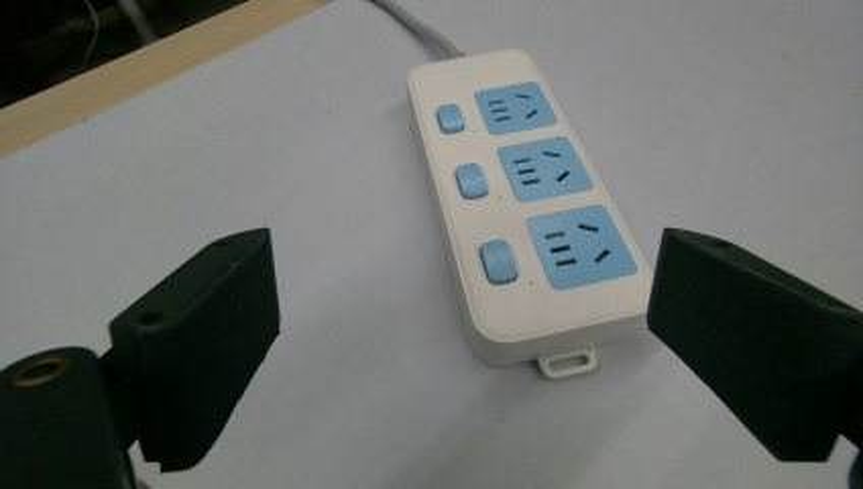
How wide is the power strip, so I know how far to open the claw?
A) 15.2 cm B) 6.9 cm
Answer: B
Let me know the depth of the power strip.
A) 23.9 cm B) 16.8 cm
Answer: B
